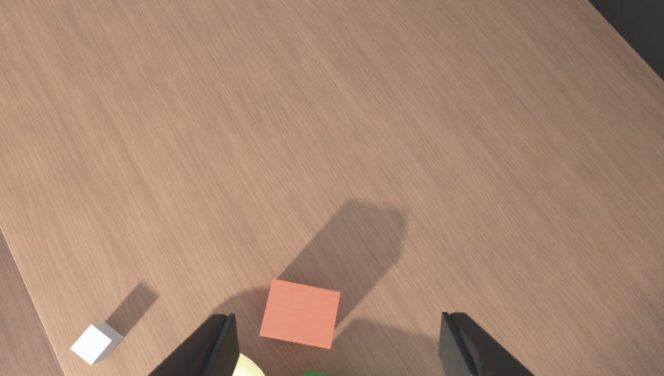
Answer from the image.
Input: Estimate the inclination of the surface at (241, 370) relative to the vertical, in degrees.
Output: 44 degrees
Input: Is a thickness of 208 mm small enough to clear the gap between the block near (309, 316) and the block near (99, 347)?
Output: No
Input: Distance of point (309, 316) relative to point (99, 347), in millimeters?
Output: 203 mm
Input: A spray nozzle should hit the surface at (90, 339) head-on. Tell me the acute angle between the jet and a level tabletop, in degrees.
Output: 90 degrees
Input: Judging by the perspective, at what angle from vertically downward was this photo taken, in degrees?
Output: 18 degrees
